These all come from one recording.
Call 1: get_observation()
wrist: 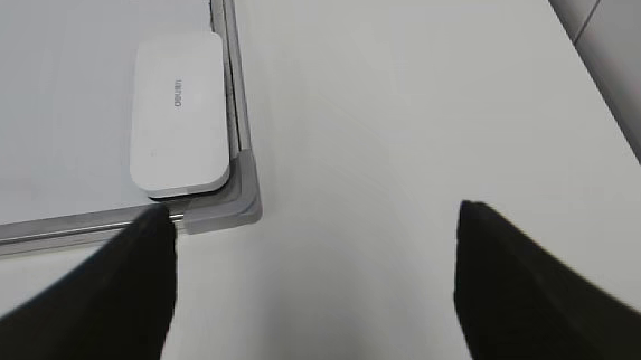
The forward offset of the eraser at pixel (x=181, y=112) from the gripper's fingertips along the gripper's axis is 236 mm.
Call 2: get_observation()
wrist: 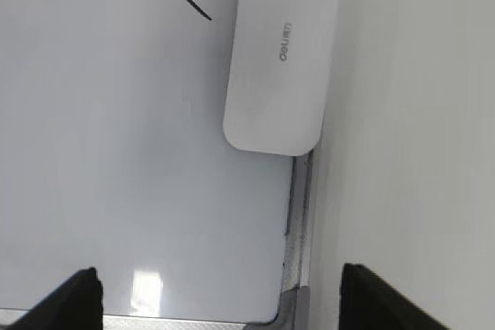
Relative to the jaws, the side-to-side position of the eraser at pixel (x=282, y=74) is 43 mm to the right.
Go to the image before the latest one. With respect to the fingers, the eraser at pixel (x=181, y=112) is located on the left.
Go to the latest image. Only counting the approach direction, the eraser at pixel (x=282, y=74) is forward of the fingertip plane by 194 mm.
